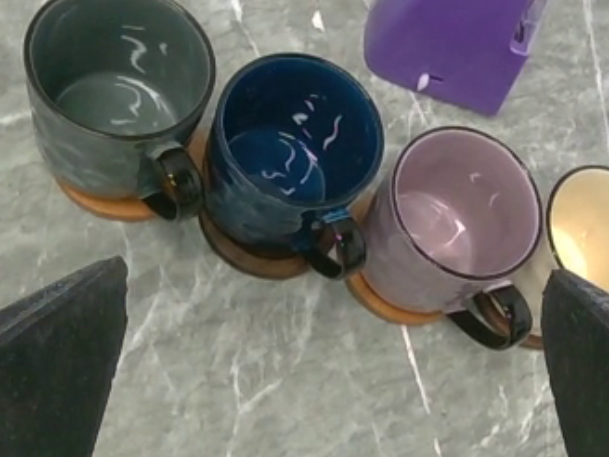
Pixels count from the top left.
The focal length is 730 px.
Q: Should the jaws be shifted right to match up with the lilac cup seen at x=452, y=223? Write 1 for yes and 0 for no.
A: 1
Q: Should the jaws be shifted right to match up with the dark green-grey cup seen at x=117, y=60? Write 1 for yes and 0 for no.
A: 0
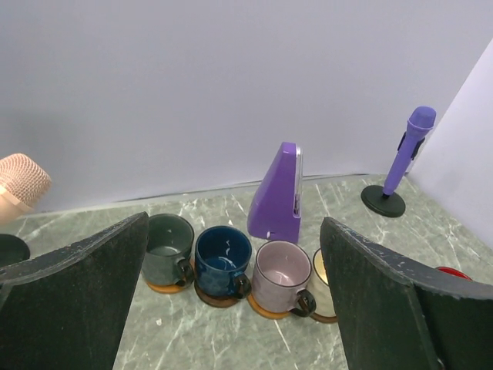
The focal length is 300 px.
Q: Should the jaws be shifted right to match up with the dark brown coaster seen at x=218, y=302? Write 1 for yes and 0 for no.
A: 0
Q: Should the jaws be shifted right to match up with the navy cup seen at x=223, y=248? Write 1 for yes and 0 for no.
A: 0
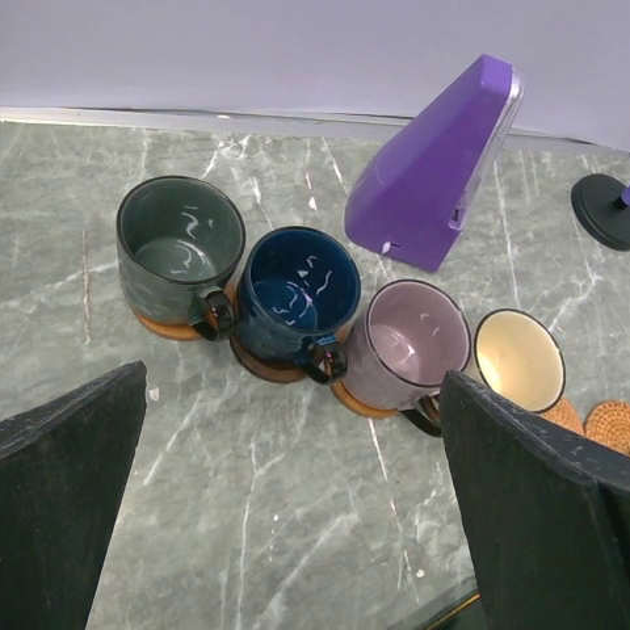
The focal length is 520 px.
Q: Should the jaws be shifted right to match up with the dark green-grey cup seen at x=180, y=230? Write 1 for yes and 0 for no.
A: 0
Q: Should the jaws be shifted right to match up with the lilac cup seen at x=408, y=337? Write 1 for yes and 0 for no.
A: 1
